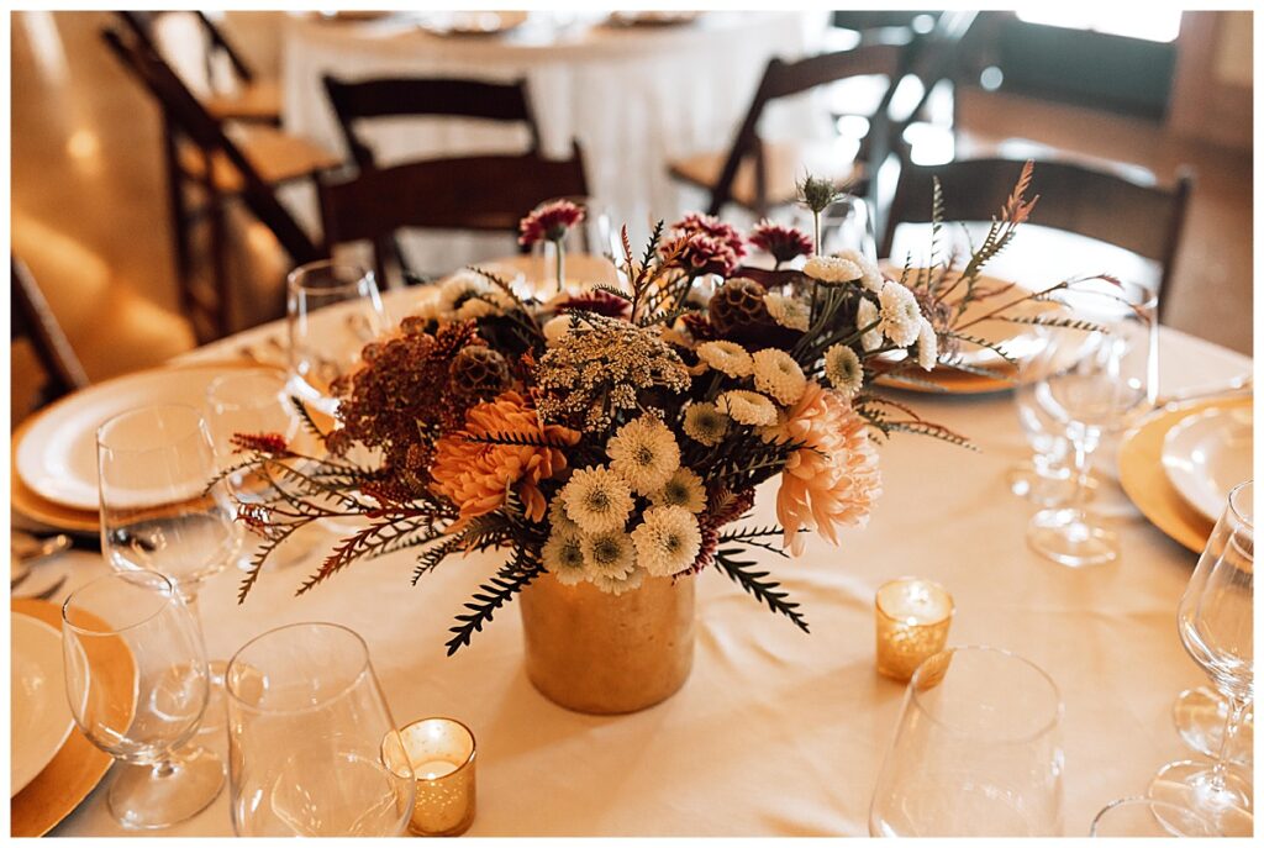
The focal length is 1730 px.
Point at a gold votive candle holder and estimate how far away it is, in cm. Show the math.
Position in the image: (441, 777)
Edge pixels: (437, 719), (444, 836)
Size in pixels = √((444 − 437)² + (836 − 719)²) = 117 px
True size ≈ 7.2 cm
Distance = focal length × true size / size in pixels = 1730 × 7.2 / 117 = 106.5 cm
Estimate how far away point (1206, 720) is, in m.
1.137
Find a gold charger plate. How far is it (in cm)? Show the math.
Position in the image: (74, 749)
Edge pixels: (45, 833), (95, 641)
Size in pixels = √((95 − 45)² + (833 − 641)²) = 198 px
True size ≈ 12.4 cm
Distance = focal length × true size / size in pixels = 1730 × 12.4 / 198 = 108.3 cm
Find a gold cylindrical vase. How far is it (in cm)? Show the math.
Position in the image: (609, 642)
Edge pixels: (526, 643), (693, 641)
Size in pixels = √((693 − 526)² + (643 − 641)²) = 167 px
True size ≈ 11.0 cm
Distance = focal length × true size / size in pixels = 1730 × 11.0 / 167 = 114.0 cm
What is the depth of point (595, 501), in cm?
98.3
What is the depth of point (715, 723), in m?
1.148
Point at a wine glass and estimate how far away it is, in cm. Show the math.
Position in the image: (1222, 663)
Edge pixels: (1217, 830), (1234, 488)
Size in pixels = √((1234 − 1217)² + (830 − 488)²) = 342 px
True size ≈ 20.4 cm
Distance = focal length × true size / size in pixels = 1730 × 20.4 / 342 = 103.2 cm
